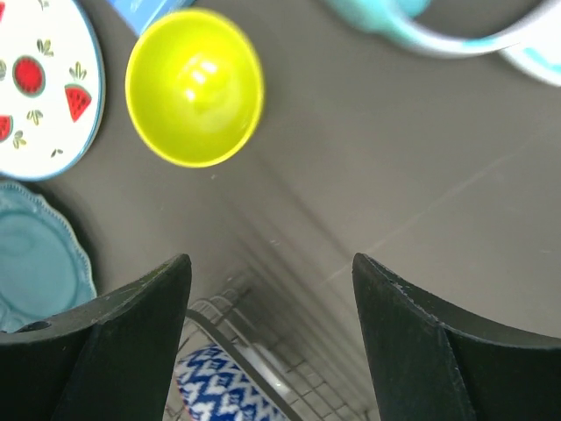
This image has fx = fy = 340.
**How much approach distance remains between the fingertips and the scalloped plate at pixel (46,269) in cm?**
12.6 cm

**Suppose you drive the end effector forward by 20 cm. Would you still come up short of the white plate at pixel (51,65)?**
yep

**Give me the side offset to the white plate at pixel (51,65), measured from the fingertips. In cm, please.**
left: 22.2 cm

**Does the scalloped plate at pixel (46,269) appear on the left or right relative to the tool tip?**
left

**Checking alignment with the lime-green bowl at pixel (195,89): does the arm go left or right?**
left

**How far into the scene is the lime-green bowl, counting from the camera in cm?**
29.2 cm

